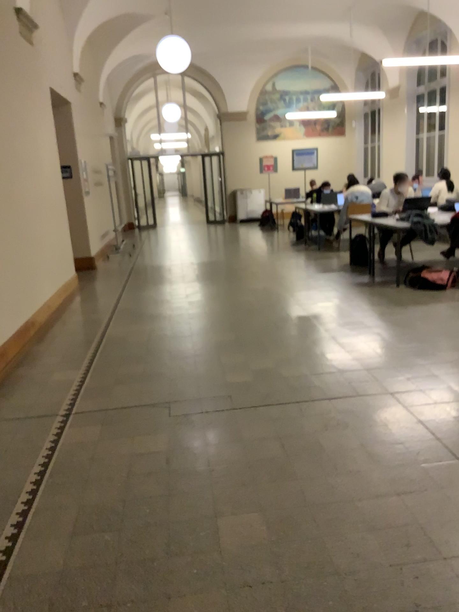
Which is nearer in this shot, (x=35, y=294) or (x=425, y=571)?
(x=425, y=571)

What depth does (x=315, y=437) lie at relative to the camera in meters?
2.70

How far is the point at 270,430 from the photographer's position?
282cm

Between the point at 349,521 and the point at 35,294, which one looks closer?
the point at 349,521

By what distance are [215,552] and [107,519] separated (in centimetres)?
52

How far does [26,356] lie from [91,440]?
179 centimetres

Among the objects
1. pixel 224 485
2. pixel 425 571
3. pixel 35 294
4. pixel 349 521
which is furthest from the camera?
pixel 35 294

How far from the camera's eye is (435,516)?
2043 millimetres

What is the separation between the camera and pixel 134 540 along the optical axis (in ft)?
6.70

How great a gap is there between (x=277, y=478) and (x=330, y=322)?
2378 mm

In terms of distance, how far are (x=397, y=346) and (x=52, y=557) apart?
2796mm

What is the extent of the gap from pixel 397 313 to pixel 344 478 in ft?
8.69

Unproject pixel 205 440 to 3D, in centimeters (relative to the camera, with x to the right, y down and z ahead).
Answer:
(-12, 76, 277)

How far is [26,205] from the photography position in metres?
4.88

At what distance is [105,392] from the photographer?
3484 millimetres

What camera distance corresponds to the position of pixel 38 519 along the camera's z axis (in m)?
2.23

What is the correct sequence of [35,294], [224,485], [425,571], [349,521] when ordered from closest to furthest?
[425,571] < [349,521] < [224,485] < [35,294]

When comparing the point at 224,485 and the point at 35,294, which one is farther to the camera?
the point at 35,294

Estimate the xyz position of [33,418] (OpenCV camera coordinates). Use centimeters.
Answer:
(-121, 74, 318)

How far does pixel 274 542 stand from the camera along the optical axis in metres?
1.97

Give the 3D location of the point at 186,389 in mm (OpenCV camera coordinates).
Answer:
(-282, 606, 3434)

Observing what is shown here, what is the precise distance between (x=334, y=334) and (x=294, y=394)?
3.83 feet

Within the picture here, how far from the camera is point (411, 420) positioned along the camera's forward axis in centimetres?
279
